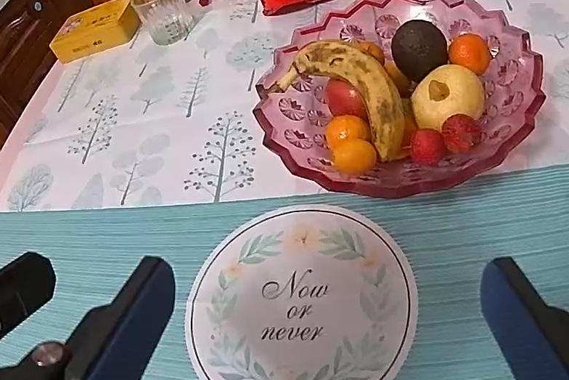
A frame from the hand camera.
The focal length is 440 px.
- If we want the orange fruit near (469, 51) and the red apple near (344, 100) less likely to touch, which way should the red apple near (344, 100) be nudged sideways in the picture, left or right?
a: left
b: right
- a
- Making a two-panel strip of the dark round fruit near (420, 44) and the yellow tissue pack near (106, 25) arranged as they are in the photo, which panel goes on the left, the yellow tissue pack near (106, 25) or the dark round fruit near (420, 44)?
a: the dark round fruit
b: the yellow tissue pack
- b
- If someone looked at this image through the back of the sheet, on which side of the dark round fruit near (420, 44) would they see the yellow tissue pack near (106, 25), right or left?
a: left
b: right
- b
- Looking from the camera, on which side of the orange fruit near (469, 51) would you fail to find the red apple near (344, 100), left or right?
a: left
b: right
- b
